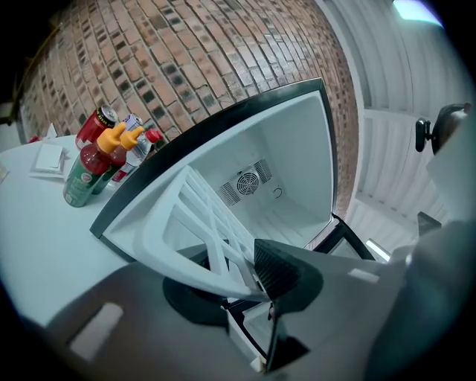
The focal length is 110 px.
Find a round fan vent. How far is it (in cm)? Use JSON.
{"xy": [248, 183], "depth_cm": 38.1}
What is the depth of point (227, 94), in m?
0.363
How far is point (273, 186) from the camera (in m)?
0.432
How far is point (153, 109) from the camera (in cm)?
29.5
